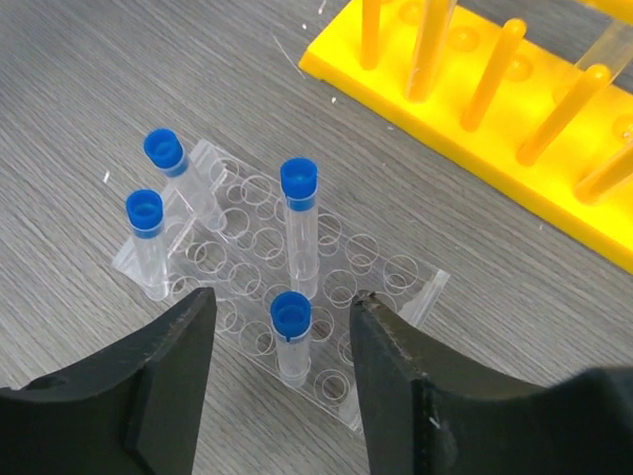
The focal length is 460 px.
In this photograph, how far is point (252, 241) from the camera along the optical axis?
235 millimetres

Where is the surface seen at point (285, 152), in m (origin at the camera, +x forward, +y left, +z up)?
(0.254, 0.017, 0.047)

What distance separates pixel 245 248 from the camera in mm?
234

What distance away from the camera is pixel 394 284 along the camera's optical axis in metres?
0.226

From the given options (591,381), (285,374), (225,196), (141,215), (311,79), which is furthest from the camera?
(311,79)

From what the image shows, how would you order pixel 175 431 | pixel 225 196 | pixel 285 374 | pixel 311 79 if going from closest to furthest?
pixel 175 431, pixel 285 374, pixel 225 196, pixel 311 79

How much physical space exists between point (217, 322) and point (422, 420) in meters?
0.167

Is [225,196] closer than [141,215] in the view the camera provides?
No

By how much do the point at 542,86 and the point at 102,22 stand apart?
0.269 m

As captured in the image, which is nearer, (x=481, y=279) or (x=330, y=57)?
(x=481, y=279)

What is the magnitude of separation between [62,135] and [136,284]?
0.359 ft

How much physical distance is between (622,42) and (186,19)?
235mm

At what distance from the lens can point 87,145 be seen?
264mm

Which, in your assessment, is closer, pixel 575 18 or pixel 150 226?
pixel 150 226

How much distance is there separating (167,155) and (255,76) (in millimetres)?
127

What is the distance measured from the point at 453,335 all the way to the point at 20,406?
20.3cm

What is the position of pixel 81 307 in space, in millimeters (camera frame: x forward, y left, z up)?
(234, 125, -37)

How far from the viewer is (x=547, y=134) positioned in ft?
0.664

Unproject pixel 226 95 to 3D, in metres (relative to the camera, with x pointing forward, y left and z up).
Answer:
(0.268, 0.053, 0.084)

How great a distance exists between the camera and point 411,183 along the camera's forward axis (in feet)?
0.801

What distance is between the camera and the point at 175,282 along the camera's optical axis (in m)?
0.230

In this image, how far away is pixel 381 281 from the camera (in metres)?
0.226

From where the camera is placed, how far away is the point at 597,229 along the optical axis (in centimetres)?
21.7
